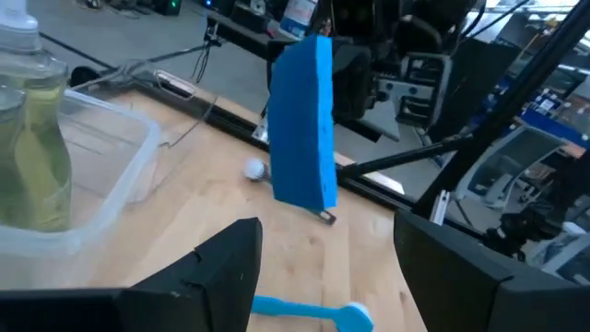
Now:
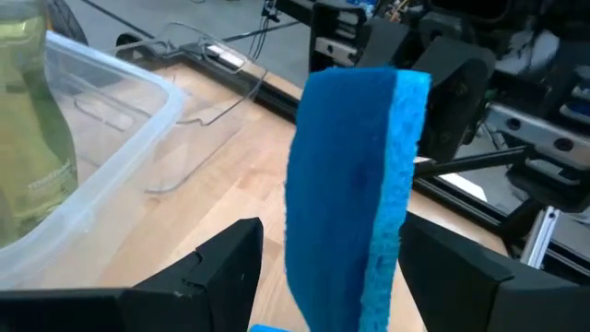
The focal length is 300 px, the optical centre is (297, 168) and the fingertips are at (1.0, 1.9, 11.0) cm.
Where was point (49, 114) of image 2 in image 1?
[54, 146]
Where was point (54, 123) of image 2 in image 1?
[58, 153]
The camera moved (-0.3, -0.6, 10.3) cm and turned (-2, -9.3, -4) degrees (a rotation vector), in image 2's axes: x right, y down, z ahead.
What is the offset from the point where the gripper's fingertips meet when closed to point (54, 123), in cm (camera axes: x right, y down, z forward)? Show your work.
Match in image 1: (58, 153)
Lens distortion: small
Without the rotation = (58, 153) rotated by (2, 9.3, 4) degrees = (130, 131)
Shift in x = 130 − 54 = 76 px
Pixels from centre = 130 − 297 = -167 px
Depth = (focal length × move right − pixels from centre × move ahead) / shift = (300 × (-0.3) − (-167) × 10.3) / 76 = (-90 − (-1720.1)) / 76 = 1630.1 / 76 = 21.4 cm
Right of the camera ≈ -17.6 cm
Down from the camera ≈ -3.3 cm
From the fingertips = (right, down, depth) − fingertips = (-17.6, -3.3, 21.4) − (1.0, 1.9, 11.0) = (-18.6, -5.2, 10.4) cm
If I closed now, would that point be between the fingertips? no
